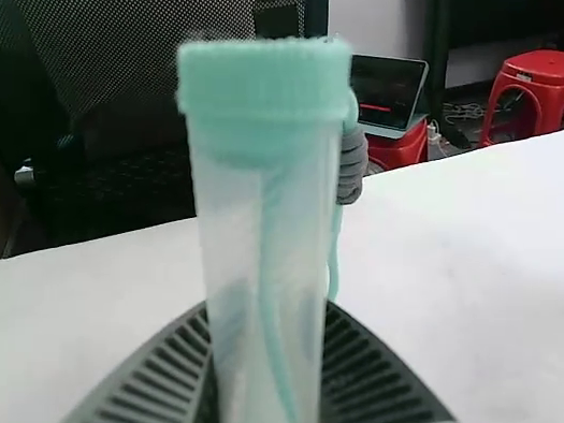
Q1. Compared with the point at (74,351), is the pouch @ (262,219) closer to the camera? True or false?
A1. true

